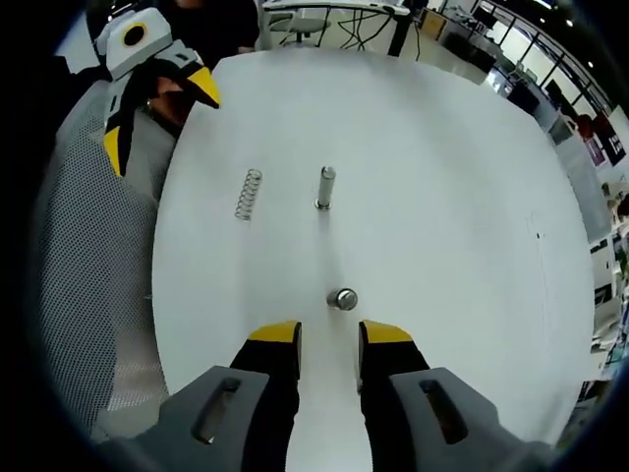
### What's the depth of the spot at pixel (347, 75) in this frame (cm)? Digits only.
30

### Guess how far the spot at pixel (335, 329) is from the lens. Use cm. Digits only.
17

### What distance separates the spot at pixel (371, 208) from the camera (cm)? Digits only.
21

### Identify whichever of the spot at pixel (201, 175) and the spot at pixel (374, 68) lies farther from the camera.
spot at pixel (374, 68)

